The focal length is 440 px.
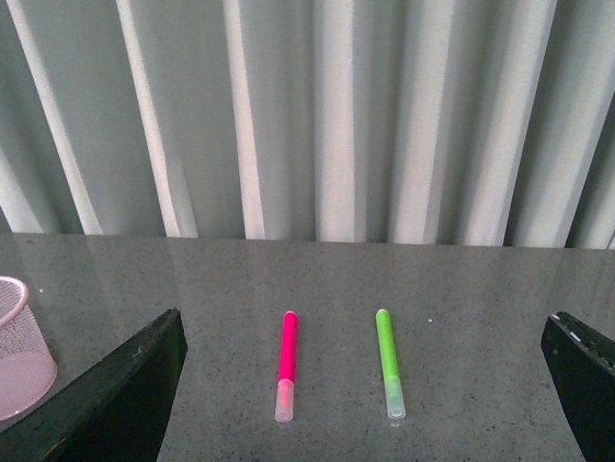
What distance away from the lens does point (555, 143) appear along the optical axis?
0.560 meters

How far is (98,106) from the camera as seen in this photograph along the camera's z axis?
0.598 m

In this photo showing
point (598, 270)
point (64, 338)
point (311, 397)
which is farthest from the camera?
point (598, 270)

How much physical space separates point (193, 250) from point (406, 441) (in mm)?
407

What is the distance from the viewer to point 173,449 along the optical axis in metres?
0.368

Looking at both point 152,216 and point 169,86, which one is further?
point 152,216

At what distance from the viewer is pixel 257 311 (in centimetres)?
52.4

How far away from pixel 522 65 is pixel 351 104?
0.675ft

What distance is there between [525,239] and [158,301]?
529 millimetres

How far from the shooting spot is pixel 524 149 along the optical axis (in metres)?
0.589

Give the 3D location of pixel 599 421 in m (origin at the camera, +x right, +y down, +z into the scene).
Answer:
(0.055, 0.036, 0.080)

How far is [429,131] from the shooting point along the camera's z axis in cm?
55.8

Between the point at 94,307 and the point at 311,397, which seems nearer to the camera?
the point at 311,397

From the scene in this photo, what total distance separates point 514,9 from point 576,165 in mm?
218

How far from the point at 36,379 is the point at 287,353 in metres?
0.233

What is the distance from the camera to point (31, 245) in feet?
2.198

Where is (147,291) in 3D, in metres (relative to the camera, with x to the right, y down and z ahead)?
(-0.205, 0.077, 0.565)

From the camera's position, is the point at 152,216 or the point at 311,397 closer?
the point at 311,397

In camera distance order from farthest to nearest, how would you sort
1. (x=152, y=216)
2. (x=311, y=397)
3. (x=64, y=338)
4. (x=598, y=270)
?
1. (x=152, y=216)
2. (x=598, y=270)
3. (x=64, y=338)
4. (x=311, y=397)

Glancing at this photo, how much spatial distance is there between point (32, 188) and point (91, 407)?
71.7 cm

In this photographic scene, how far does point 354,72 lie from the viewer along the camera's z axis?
0.527 m

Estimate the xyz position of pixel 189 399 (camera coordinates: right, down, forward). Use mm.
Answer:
(-111, 158, 412)

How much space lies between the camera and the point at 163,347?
0.294ft
